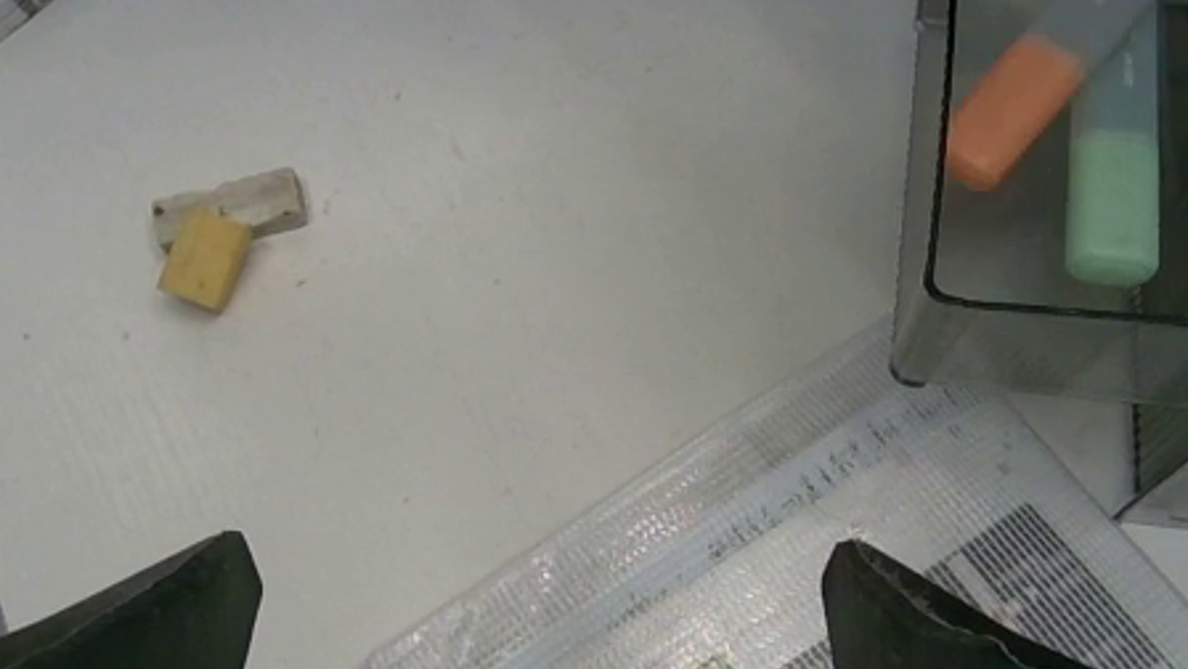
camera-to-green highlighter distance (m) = 0.28
